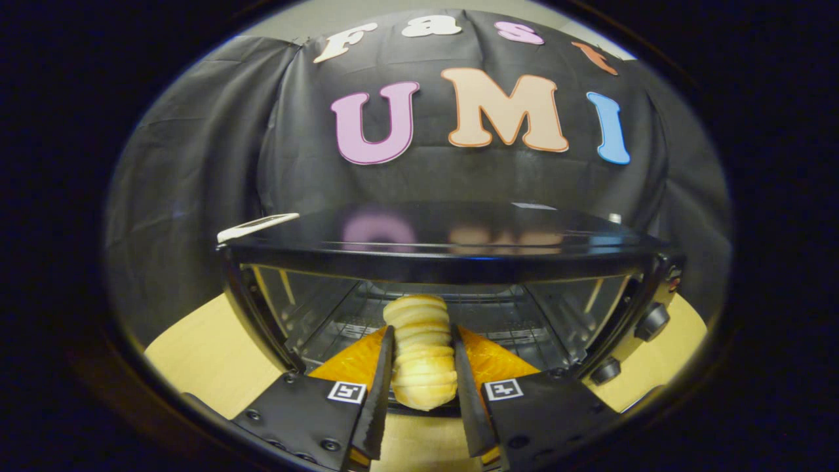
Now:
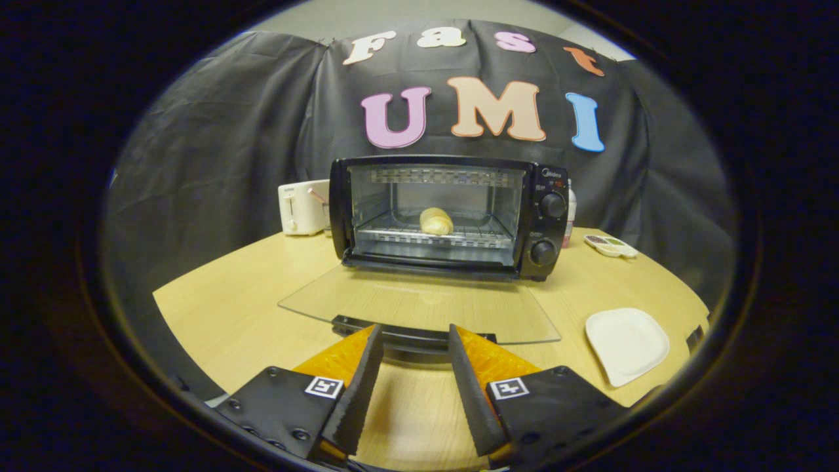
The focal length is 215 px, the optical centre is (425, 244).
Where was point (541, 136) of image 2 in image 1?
[563, 146]
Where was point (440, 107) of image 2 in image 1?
[431, 107]
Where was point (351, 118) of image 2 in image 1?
[320, 127]
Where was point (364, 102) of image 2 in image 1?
[335, 105]
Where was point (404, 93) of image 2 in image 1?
[384, 90]
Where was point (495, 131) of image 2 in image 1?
[507, 139]
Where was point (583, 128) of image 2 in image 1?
[608, 135]
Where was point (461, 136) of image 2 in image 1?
[462, 146]
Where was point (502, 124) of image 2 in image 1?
[515, 130]
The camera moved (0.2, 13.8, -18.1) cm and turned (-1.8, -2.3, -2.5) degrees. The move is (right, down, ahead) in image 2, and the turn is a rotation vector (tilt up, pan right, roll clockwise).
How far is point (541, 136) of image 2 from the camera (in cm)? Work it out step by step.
In image 1: (563, 146)
Lens distortion: too large to triangulate
Depth by eye ≈ 61.2 cm
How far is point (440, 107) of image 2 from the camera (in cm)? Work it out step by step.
In image 1: (431, 107)
Lens distortion: too large to triangulate
Depth by eye ≈ 64.9 cm
